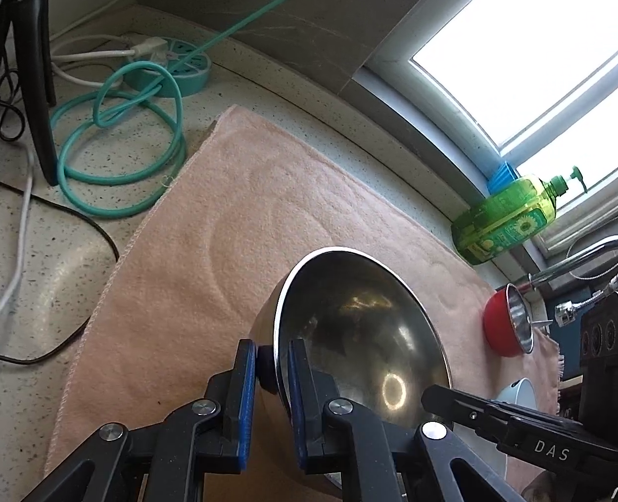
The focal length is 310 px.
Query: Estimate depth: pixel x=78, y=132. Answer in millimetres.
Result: 192 mm.
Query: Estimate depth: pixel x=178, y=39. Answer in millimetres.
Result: 320 mm.
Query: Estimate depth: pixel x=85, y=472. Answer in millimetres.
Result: 43 mm.
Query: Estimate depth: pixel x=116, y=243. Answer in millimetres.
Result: 199 mm.
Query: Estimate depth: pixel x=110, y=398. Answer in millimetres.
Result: 128 mm.
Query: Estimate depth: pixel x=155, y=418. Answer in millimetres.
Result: 139 mm.
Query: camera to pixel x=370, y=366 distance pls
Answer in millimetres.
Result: 193 mm.
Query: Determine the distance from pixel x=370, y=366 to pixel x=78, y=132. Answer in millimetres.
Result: 299 mm.
